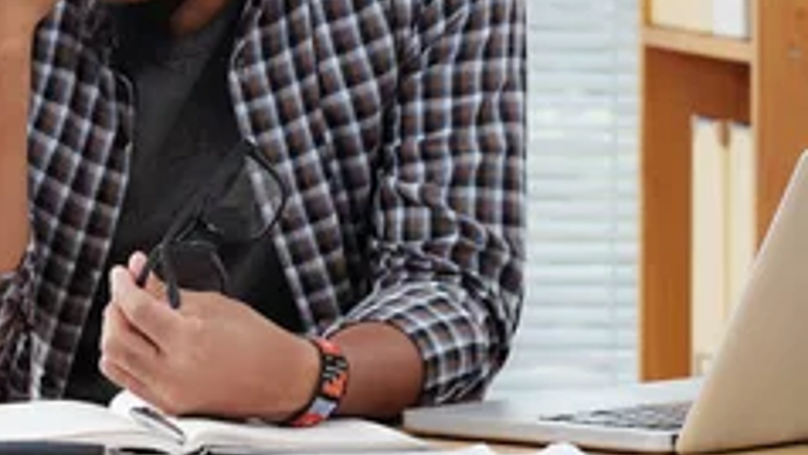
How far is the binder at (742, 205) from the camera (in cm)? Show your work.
Endpoints: (736, 124), (736, 306)
Physical size ≈ 14.8 cm
Size in the image = 306 − 124 = 182 px
Focal length ≈ 6370 px
Depth = focal length × physical size ÷ size in the image = 6370 × 14.8 ÷ 182 = 518.0 cm
